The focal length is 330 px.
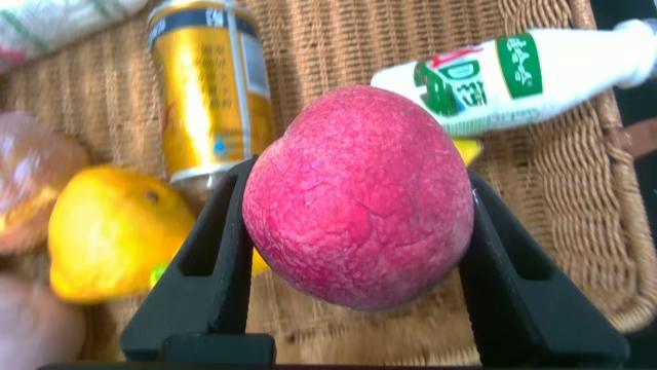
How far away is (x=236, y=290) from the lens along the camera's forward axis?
0.294 feet

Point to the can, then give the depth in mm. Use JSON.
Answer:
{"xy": [210, 87], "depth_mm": 168}

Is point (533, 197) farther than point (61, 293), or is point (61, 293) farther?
point (533, 197)

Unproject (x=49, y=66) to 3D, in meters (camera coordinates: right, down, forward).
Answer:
(-0.191, -0.084, 0.228)

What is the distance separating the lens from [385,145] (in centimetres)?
8.4

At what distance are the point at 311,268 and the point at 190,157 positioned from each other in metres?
0.11

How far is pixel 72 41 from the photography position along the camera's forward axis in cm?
21.9

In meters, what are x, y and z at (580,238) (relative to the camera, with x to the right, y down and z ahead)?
(0.169, 0.033, 0.219)

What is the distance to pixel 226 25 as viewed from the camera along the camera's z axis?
6.78 inches

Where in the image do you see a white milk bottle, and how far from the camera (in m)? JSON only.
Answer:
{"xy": [513, 76], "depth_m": 0.177}

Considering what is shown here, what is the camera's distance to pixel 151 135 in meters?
0.23

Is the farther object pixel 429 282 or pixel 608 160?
pixel 608 160

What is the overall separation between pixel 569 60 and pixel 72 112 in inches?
12.02

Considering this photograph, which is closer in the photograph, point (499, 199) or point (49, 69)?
point (499, 199)

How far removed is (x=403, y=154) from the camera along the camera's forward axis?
8.4 centimetres

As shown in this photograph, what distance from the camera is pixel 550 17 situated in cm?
21.5

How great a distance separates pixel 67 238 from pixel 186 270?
0.11 m

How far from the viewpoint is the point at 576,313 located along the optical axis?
0.07 metres
